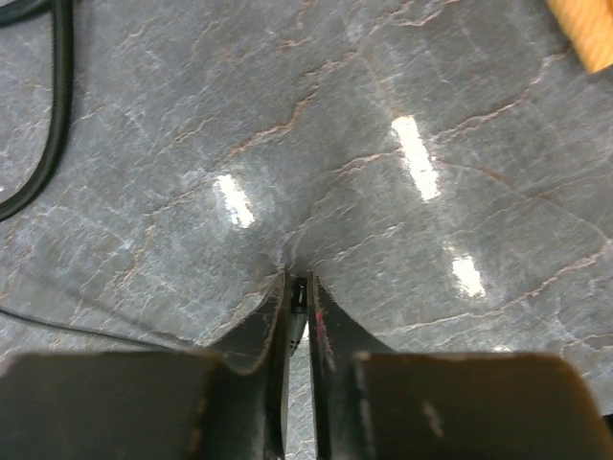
the spot at (426,182)/the spot at (95,262) closer to camera ... the spot at (426,182)
farther of the spot at (182,279) and the spot at (553,172) ... the spot at (182,279)
measured depth of the spot at (155,43) ... 5.3 inches
depth of the spot at (44,154) ... 5.7 inches
lens-to-spot at (424,48) distance ... 5.0 inches
range the spot at (44,154) to the spot at (424,48) ... 5.8 inches
